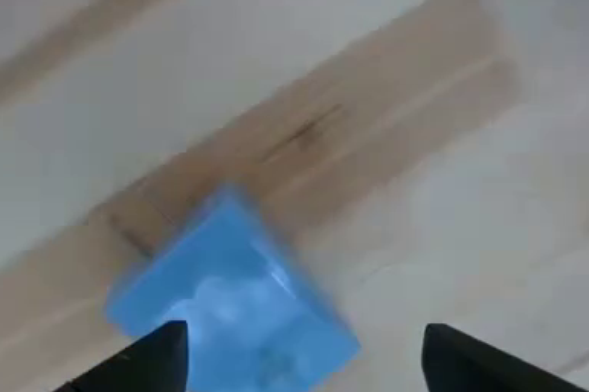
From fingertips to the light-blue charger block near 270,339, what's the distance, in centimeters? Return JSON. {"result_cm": 2.4}
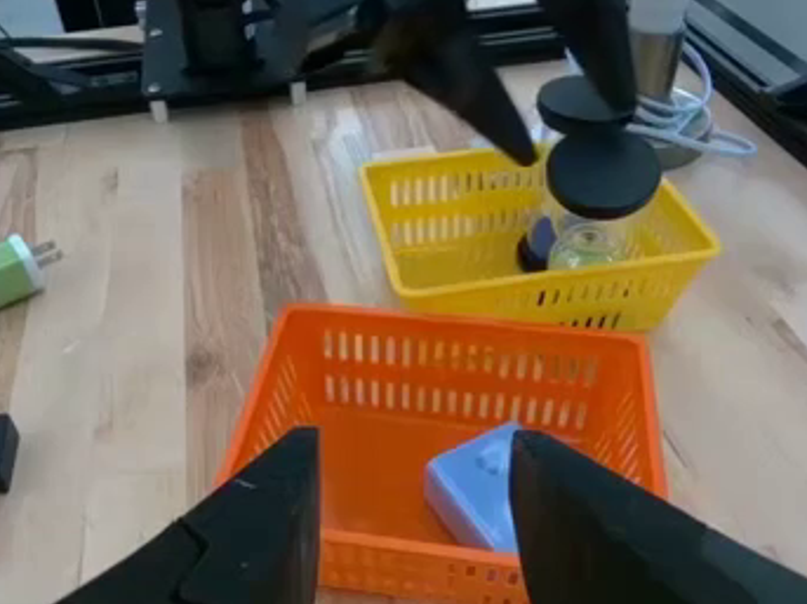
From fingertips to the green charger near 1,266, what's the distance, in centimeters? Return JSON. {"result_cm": 37.2}
